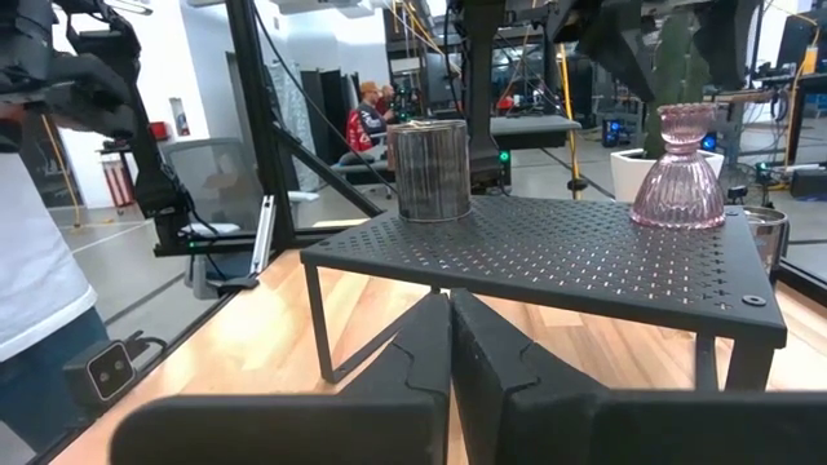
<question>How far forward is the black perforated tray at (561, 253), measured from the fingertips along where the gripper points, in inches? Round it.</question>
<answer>About 7 in.</answer>
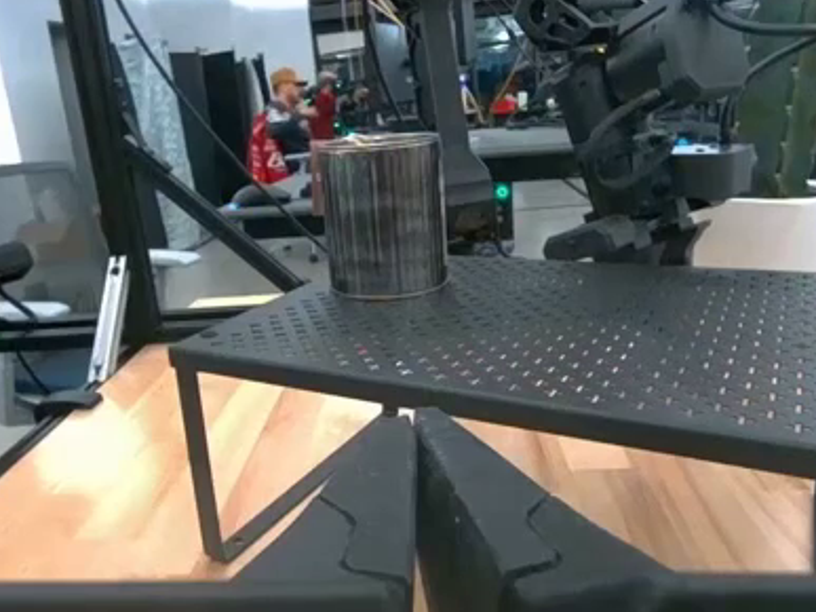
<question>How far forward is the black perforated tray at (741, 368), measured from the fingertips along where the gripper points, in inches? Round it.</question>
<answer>About 6 in.</answer>
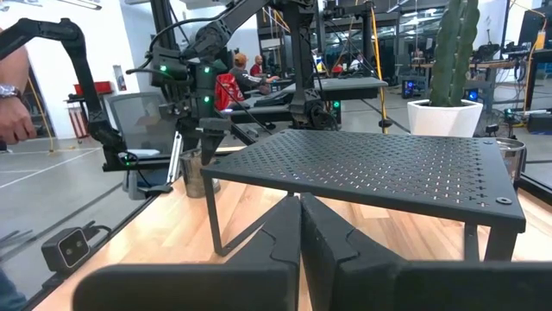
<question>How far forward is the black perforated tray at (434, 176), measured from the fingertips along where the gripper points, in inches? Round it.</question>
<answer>About 6 in.</answer>
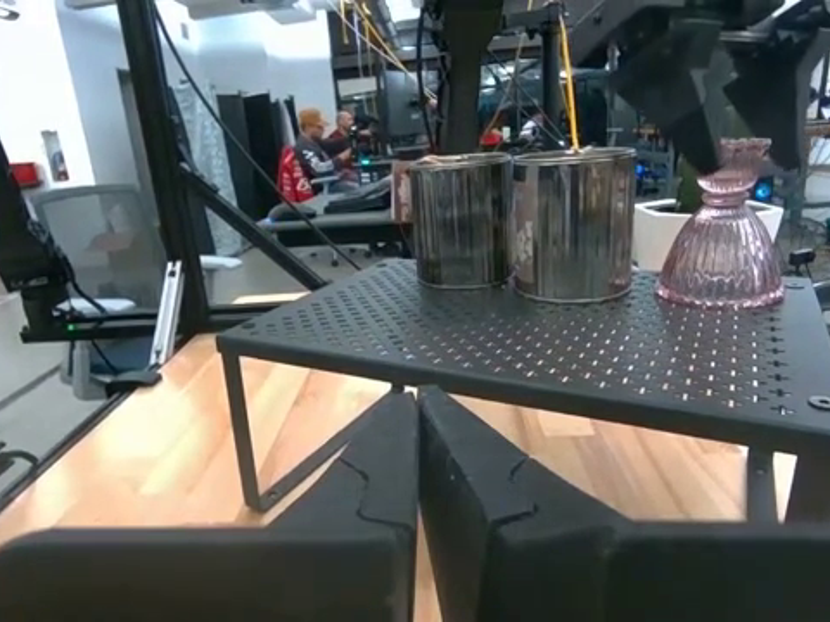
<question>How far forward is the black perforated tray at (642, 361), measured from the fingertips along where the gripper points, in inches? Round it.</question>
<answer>About 6 in.</answer>
